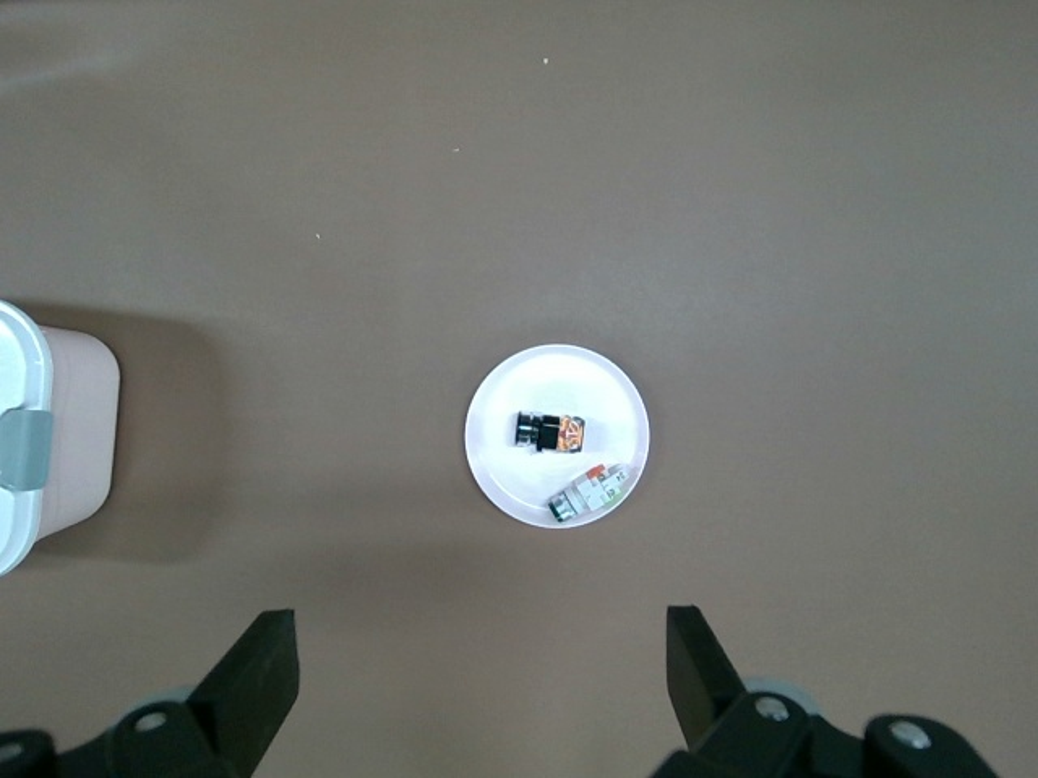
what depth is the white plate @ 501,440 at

It's about 64.1 centimetres away.

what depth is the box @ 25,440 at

It's about 49.8 centimetres away.

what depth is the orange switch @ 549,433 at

It's about 61.7 centimetres away.

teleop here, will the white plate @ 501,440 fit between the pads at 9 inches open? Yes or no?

yes

